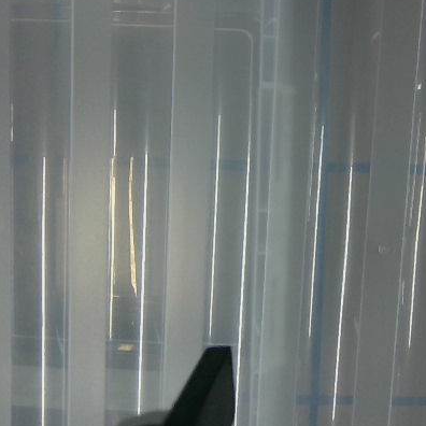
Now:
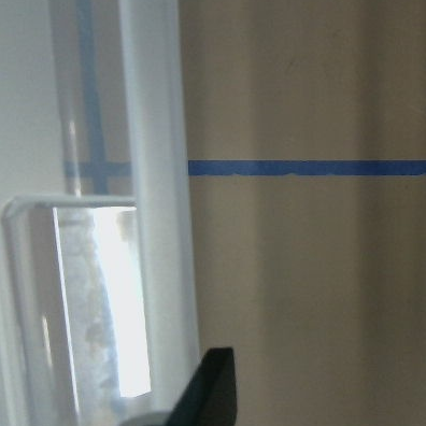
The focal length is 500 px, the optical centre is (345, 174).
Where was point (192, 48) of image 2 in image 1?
[386, 91]
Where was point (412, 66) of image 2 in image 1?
out of view
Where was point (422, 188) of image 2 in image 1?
out of view
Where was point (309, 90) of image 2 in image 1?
out of view
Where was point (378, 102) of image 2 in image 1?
out of view
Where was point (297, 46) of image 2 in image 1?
out of view
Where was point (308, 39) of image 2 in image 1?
out of view
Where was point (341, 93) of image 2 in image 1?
out of view
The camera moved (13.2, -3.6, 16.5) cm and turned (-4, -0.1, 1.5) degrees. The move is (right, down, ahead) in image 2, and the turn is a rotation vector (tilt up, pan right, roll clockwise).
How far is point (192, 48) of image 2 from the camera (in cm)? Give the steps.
Match in image 1: (386, 91)
Lens distortion: small
Corrected for the turn = (386, 91) rotated by (4, 0.1, -1.5) degrees = (385, 54)
Disparity in x = 385 - 192 = 193 px
Pixels from centre = 385 - 345 = 40 px
Depth = (focal length * move right - pixels from centre * move ahead) / disparity = (500 * 13.2 - 40 * 16.5) / 193 = (6600 - 660) / 193 = 5940 / 193 = 30.8 cm
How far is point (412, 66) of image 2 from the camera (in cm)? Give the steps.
Match in image 1: out of view, so can't triangulate
Depth ~ 31.5 cm
